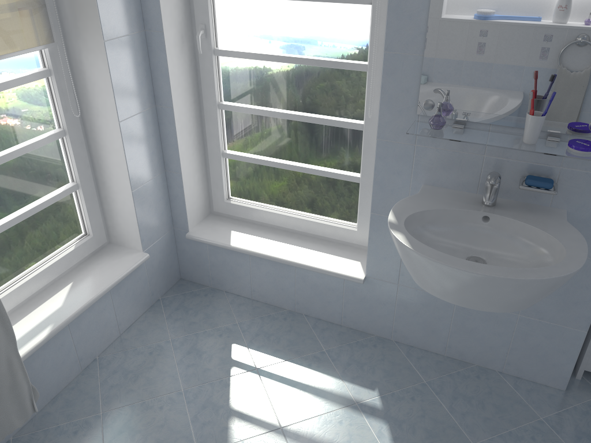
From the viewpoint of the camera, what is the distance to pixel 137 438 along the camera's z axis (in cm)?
200

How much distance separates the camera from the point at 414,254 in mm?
1618

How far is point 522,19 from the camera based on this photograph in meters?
1.61

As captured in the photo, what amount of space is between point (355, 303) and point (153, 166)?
1167mm

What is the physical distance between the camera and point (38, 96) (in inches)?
80.1

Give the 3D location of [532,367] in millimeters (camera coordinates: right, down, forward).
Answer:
(1021, 630, 2205)

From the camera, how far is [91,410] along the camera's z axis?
2.11m

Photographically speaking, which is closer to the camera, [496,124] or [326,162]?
[496,124]

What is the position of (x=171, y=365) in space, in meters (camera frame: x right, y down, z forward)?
(-0.56, 0.66, 2.32)

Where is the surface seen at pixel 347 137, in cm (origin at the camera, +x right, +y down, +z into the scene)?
(23, -38, 229)

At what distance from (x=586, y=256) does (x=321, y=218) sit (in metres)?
1.25

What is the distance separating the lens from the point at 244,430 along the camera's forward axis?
203 cm

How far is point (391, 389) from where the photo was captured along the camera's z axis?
2204mm

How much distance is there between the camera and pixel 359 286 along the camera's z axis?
239 cm

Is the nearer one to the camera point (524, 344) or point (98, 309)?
point (524, 344)

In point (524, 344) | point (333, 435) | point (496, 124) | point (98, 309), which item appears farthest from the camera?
point (98, 309)

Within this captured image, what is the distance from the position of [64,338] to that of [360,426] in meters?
1.28

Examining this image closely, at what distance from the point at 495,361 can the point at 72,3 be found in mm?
2308

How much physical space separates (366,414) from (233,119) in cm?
147

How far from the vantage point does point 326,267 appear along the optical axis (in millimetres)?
2406

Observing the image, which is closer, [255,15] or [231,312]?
[255,15]

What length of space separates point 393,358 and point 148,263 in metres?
1.29

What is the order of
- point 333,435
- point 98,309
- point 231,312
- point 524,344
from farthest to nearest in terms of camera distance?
point 231,312 > point 98,309 > point 524,344 > point 333,435
